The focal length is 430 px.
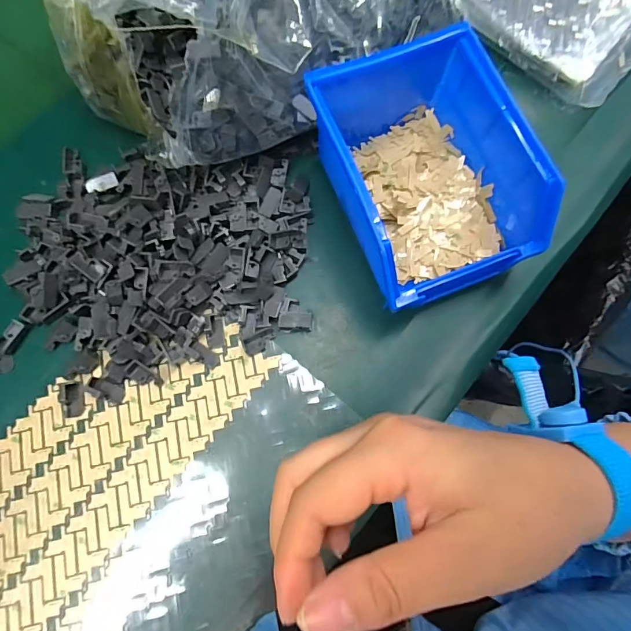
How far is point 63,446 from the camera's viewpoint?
261mm

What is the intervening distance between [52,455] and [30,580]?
6.8cm

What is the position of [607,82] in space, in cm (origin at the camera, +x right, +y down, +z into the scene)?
(21.8, -17.4, 31.9)

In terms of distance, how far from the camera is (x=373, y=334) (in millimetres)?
285

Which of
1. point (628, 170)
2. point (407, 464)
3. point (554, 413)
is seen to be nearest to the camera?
point (407, 464)

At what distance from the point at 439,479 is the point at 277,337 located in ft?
0.527

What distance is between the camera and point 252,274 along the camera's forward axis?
281 millimetres

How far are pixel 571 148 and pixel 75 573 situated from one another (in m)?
0.438

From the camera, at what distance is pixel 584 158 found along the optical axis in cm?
32.0

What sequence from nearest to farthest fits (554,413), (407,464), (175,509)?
(407,464), (554,413), (175,509)

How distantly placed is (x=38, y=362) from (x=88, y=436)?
0.058 meters

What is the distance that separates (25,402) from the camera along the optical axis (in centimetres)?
26.7

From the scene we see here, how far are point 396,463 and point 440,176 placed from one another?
214mm

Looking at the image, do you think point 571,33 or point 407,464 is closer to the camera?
point 407,464

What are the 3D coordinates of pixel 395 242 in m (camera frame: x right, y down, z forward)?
(0.053, -0.049, 0.287)

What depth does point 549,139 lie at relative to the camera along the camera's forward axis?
330 millimetres

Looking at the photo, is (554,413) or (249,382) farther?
(249,382)

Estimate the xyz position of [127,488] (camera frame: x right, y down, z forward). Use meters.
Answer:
(-0.113, 0.104, 0.257)

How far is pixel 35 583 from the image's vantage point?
0.244 metres

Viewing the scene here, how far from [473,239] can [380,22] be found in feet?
0.493

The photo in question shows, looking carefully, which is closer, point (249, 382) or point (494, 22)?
point (249, 382)

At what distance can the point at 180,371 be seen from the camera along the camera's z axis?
0.897 feet

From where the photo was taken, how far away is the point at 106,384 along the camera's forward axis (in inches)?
10.40
